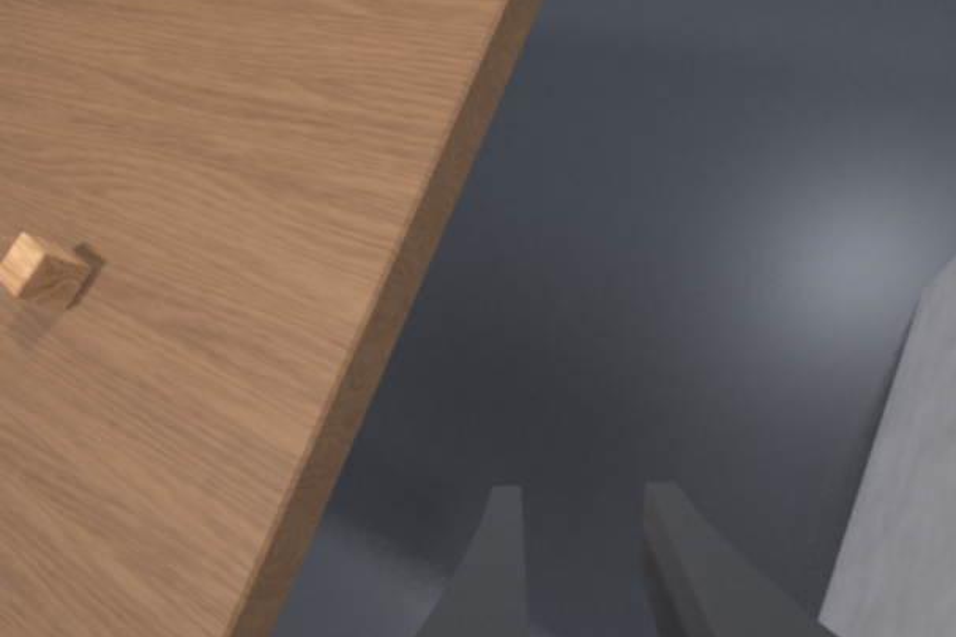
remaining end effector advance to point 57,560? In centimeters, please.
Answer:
15.3 cm
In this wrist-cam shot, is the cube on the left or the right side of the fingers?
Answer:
left
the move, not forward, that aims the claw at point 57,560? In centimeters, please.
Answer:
21.7 cm left and 14.2 cm down
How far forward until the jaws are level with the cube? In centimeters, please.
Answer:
22.2 cm
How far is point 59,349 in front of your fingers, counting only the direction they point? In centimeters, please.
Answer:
22.0 cm
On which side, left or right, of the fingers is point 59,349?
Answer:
left
